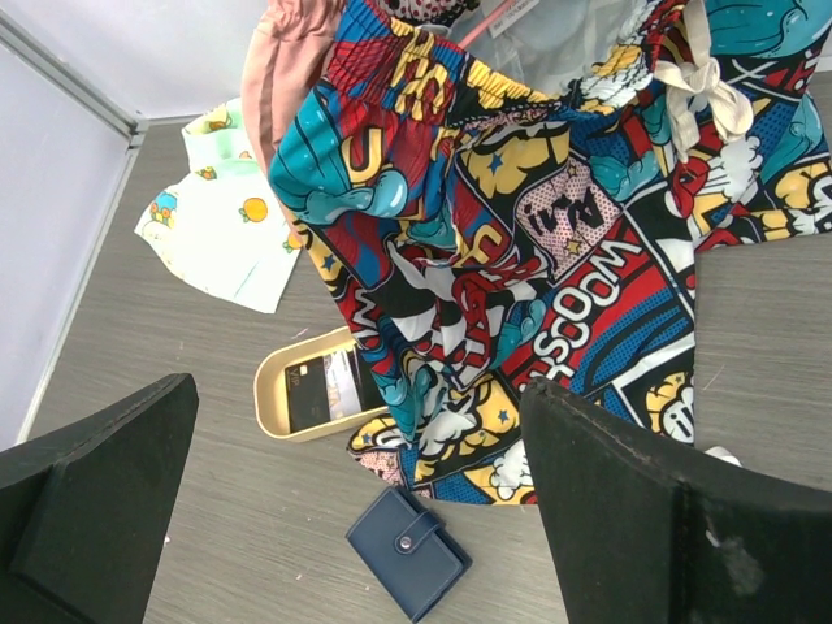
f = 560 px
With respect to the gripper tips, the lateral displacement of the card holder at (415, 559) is 5 centimetres to the right.
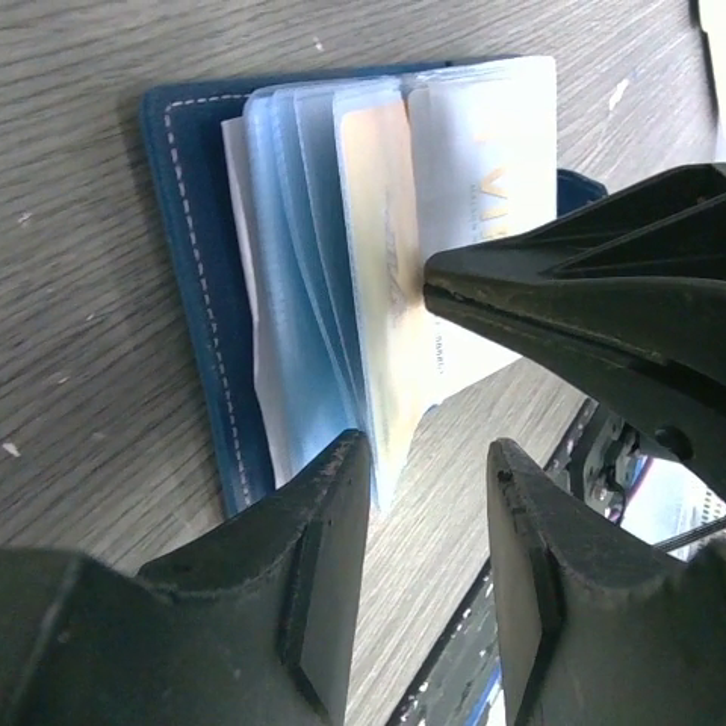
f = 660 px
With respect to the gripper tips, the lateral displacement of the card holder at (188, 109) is 4 centimetres to the left.
